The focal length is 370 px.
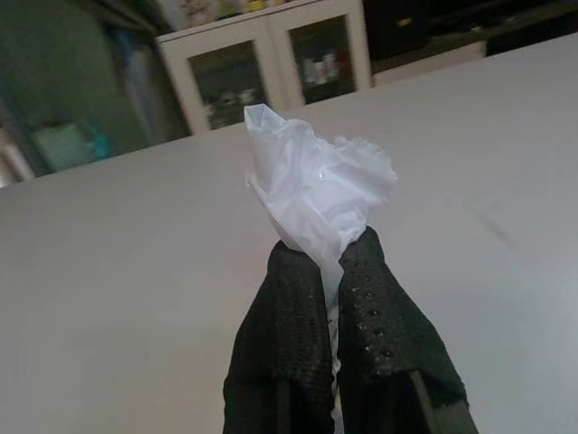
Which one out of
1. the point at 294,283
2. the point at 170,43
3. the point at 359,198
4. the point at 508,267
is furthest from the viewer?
the point at 170,43

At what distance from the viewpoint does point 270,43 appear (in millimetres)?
1028

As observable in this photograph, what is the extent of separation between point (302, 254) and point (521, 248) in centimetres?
17.0

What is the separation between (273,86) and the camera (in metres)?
1.082

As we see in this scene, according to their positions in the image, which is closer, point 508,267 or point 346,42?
point 508,267

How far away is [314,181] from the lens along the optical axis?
0.297ft

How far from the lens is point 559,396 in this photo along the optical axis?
0.130 metres

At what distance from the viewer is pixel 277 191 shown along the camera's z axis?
0.282 feet

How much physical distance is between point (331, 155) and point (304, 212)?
23mm

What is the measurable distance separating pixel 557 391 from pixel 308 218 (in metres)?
0.122

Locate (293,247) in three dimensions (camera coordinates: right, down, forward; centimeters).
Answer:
(0.0, 0.7, 8.0)

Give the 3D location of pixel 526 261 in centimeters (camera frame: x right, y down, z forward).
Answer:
(12.0, 2.4, 18.8)

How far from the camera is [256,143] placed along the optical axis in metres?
0.090

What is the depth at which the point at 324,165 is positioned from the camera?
0.312ft

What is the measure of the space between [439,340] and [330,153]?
0.053 m

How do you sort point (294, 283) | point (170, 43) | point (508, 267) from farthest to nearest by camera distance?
1. point (170, 43)
2. point (508, 267)
3. point (294, 283)

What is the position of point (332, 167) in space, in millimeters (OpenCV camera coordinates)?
(11, -13, 96)

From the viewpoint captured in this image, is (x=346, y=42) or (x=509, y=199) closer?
(x=509, y=199)

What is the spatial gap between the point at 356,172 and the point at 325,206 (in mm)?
18

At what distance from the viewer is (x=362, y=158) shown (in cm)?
9.9

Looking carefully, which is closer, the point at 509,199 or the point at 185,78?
the point at 509,199

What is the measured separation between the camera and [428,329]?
6.5 cm
